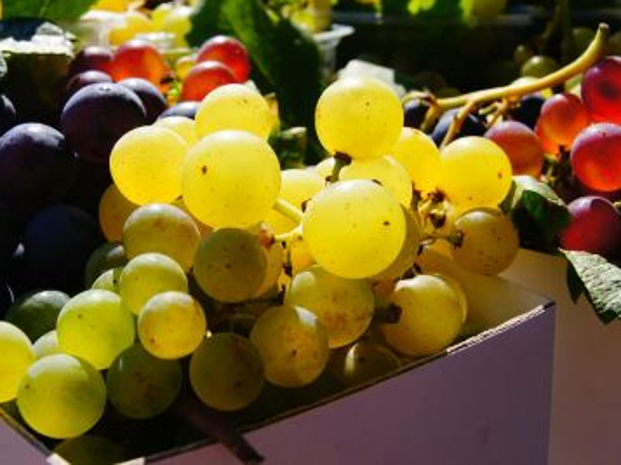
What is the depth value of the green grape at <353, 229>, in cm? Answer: Estimated at 31.5 centimeters.
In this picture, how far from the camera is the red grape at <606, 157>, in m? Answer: Close to 0.387 meters.
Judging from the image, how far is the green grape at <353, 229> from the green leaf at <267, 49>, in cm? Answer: My estimate is 18.2 centimeters.
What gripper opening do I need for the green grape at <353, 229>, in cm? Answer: Something like 2.1 centimeters.
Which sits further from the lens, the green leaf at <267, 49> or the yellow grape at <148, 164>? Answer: I'd go with the green leaf.
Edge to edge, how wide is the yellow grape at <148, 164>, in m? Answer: That'd be about 0.018 meters.
